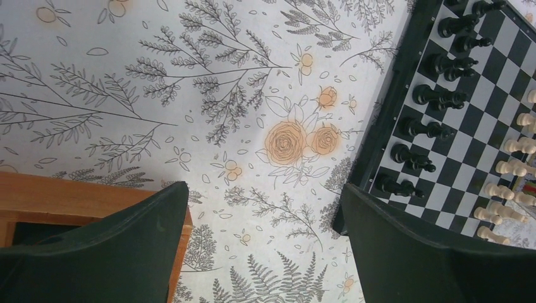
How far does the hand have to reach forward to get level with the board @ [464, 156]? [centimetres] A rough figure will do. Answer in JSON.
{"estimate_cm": 12}
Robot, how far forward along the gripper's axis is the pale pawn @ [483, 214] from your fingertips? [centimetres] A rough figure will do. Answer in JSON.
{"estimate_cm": 8}
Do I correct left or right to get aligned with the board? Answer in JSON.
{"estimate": "right"}
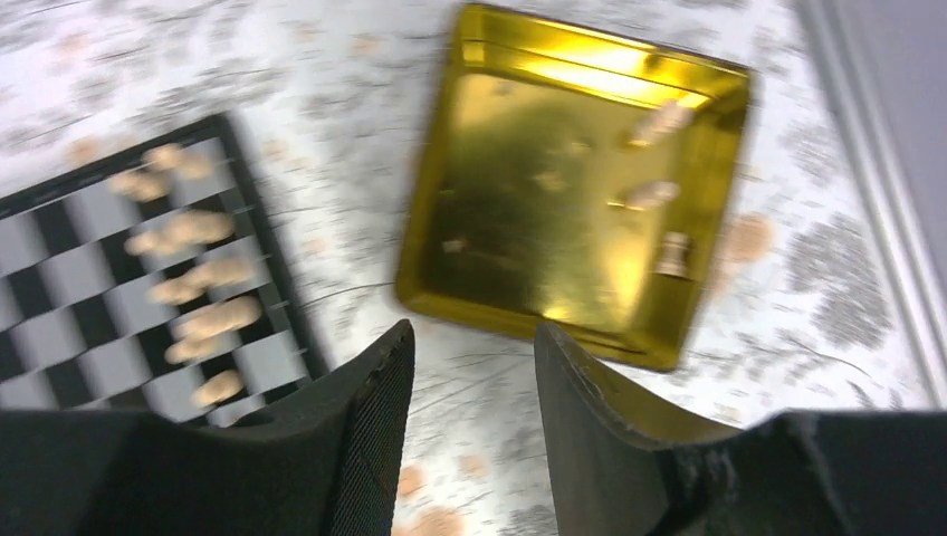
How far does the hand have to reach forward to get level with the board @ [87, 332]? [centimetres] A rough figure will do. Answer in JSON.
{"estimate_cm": 8}
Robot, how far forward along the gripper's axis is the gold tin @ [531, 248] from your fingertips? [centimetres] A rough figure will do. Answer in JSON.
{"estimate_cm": 13}
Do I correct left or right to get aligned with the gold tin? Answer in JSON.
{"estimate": "right"}
